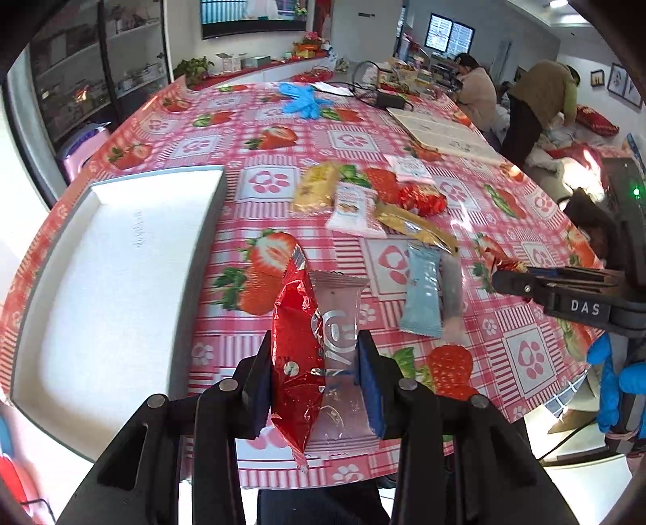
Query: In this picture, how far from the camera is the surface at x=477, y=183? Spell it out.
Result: thirty-three centimetres
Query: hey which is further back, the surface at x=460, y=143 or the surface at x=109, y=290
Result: the surface at x=460, y=143
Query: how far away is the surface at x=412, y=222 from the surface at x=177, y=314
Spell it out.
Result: twenty-one centimetres
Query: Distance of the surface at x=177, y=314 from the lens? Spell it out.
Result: fourteen centimetres
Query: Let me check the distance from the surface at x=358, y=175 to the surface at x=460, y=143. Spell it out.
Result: twenty-nine centimetres
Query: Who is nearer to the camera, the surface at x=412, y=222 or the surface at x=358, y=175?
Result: the surface at x=412, y=222
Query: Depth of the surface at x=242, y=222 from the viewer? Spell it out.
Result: twenty-three centimetres
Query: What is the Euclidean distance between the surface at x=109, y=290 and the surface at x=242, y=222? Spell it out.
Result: fifteen centimetres
